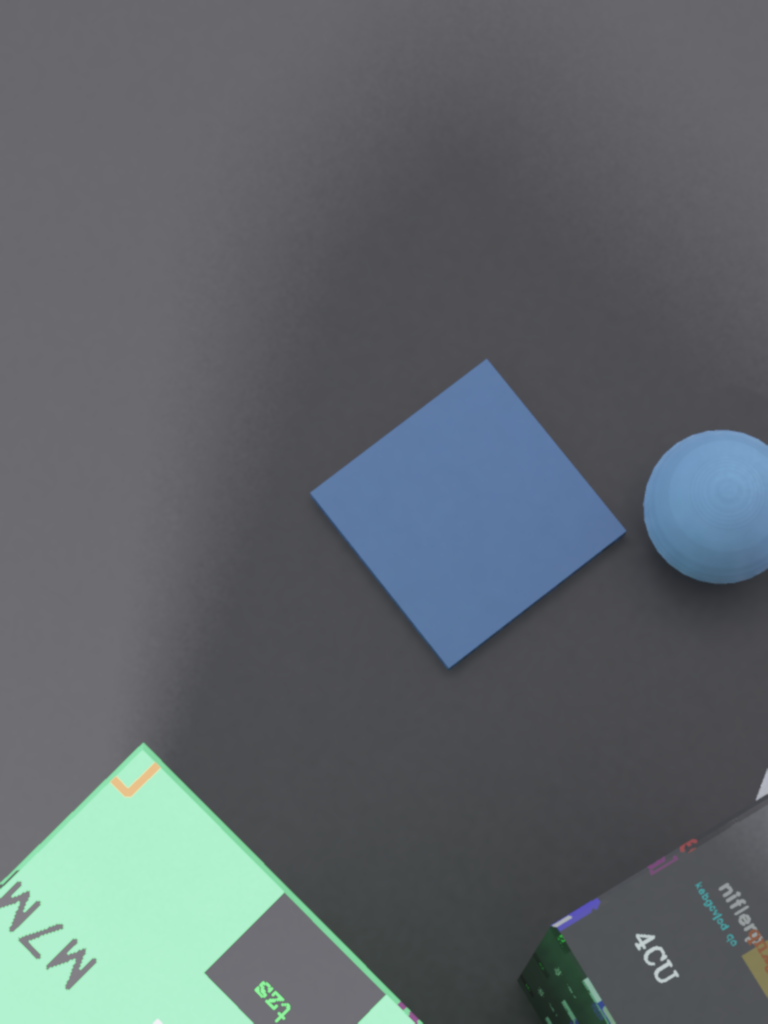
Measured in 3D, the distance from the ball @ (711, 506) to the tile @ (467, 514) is 2.5 inches.
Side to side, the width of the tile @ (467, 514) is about 2.1 inches.
